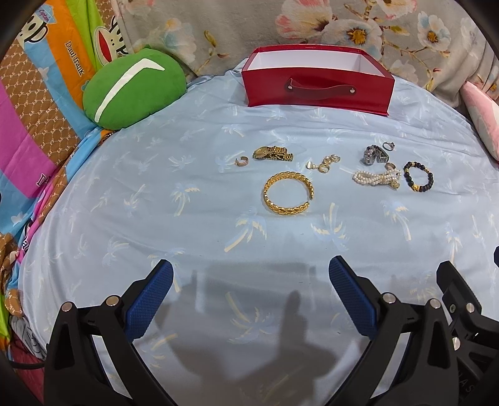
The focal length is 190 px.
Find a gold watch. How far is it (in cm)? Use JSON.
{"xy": [272, 153], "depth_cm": 25.3}
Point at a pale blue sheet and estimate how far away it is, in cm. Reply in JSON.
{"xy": [125, 194], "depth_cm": 26.2}
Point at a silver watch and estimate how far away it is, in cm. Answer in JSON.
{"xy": [373, 155], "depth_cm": 22.5}
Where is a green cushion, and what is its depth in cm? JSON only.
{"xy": [134, 89], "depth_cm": 42.9}
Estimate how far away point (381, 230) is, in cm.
16.6
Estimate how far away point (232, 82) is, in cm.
47.2
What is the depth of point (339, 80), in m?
0.29
